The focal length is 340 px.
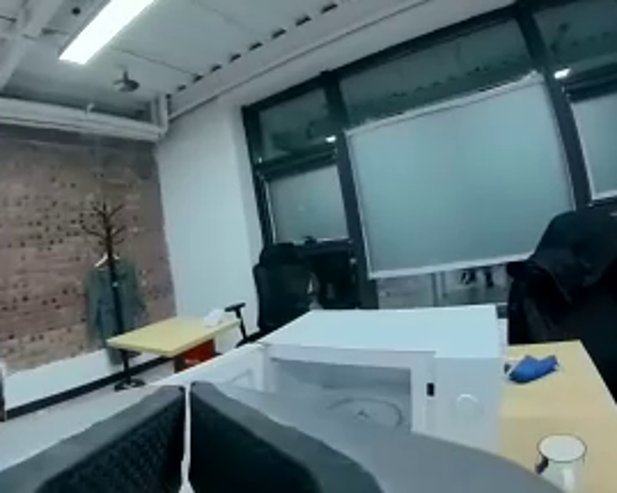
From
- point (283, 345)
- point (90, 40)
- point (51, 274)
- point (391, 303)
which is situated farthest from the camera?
point (391, 303)

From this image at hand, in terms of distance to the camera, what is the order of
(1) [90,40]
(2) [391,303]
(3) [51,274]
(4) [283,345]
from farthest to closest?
1. (2) [391,303]
2. (3) [51,274]
3. (1) [90,40]
4. (4) [283,345]

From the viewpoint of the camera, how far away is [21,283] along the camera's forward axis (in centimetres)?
225.8

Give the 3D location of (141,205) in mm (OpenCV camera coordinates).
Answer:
(-1819, -450, 3489)

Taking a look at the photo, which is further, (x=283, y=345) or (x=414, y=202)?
(x=414, y=202)

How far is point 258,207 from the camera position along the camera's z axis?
3.536m

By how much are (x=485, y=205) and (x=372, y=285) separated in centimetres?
114.8

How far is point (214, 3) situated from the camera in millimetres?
2112

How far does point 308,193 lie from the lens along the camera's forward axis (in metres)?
3.413

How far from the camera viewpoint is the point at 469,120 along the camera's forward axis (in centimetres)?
273.4

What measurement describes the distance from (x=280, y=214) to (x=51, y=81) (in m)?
2.596

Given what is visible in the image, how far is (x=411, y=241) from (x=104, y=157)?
3.092m

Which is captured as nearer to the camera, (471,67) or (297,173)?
(471,67)

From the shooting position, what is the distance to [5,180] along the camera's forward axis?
2.151m

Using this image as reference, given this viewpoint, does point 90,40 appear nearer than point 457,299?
Yes

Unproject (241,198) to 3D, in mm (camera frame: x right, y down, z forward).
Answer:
(-630, -467, 3322)

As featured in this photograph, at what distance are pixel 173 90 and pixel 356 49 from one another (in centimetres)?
193.7

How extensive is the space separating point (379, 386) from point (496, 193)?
238.1 cm

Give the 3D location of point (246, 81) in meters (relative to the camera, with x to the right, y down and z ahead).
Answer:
(-0.515, -1.555, 3.040)

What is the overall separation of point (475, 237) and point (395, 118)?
3.801 feet

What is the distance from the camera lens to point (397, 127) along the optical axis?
297.0cm

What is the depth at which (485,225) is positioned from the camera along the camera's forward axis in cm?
280.5

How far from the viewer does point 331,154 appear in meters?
3.222
